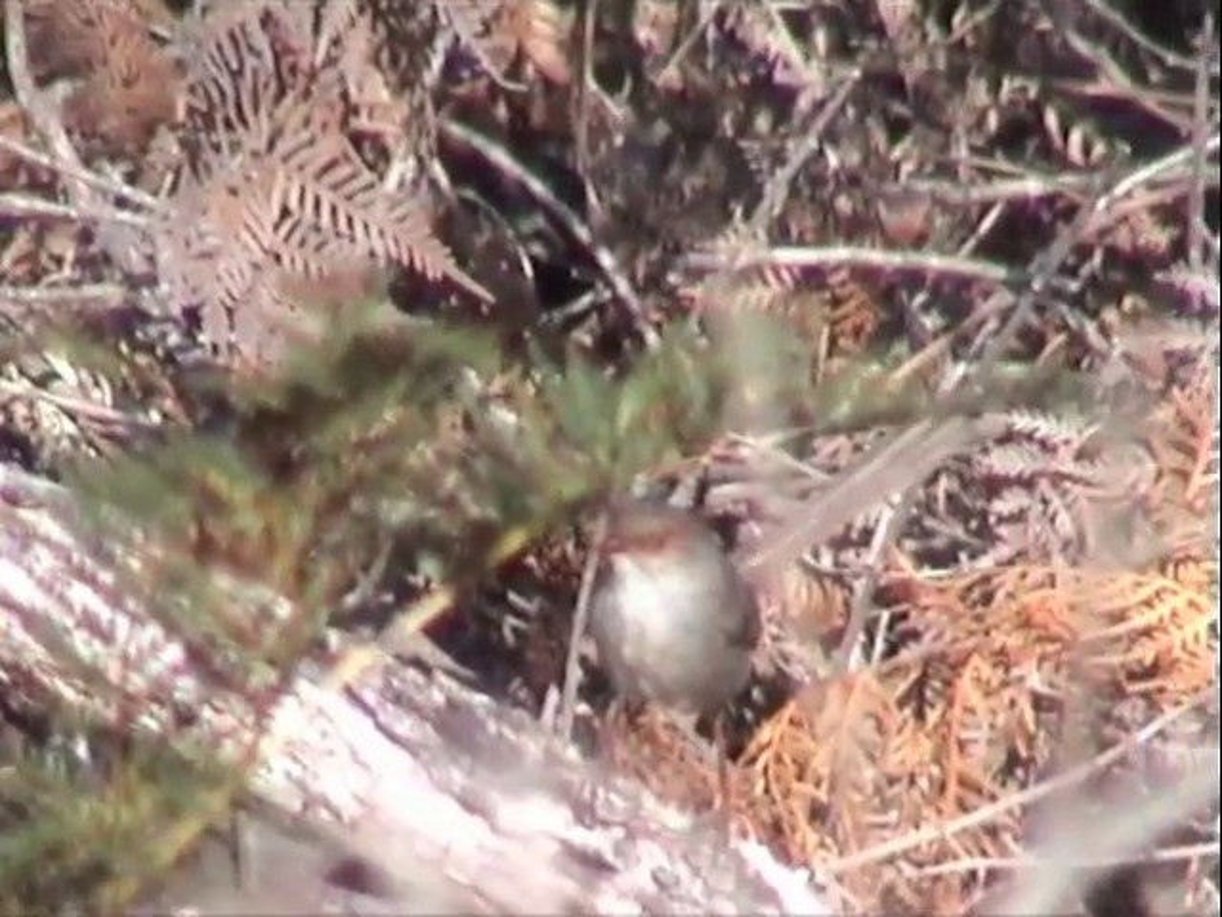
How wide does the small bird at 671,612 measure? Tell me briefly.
Maybe 0.07 meters.
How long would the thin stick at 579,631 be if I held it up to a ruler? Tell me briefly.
Best guess, 0.09 meters.
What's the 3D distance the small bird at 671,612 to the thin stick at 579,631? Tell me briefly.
Just about 0.04 meters.
